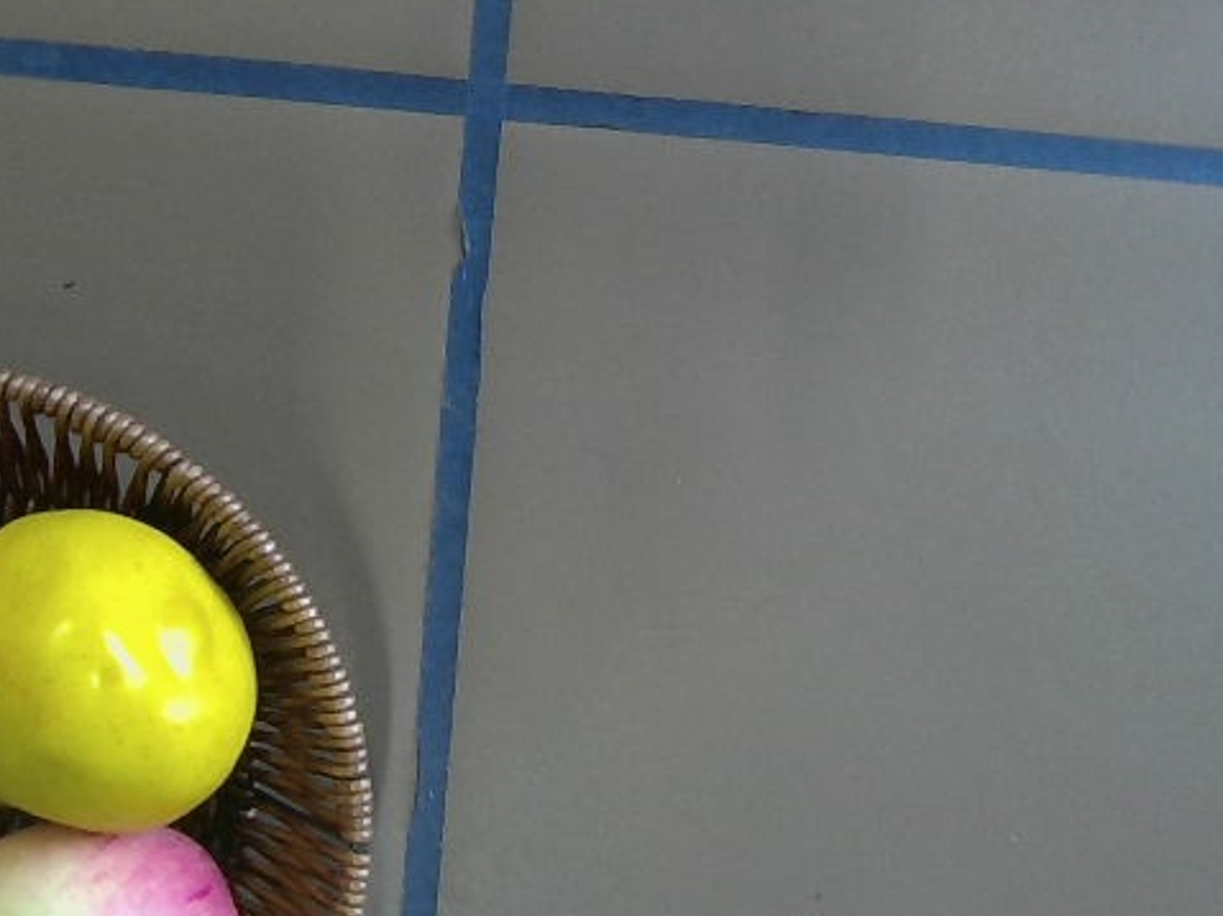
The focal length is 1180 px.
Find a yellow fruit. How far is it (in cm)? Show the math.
Location: (85, 669)
Edge pixels: (51, 821), (127, 518)
Size in pixels = √((127 - 51)² + (821 - 518)²) = 312 px
True size ≈ 6.9 cm
Distance from the camera = focal length · true size / size in pixels = 1180 · 6.9 / 312 = 26.1 cm
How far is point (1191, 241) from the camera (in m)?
0.332
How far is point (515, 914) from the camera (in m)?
0.340
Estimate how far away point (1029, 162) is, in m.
0.329
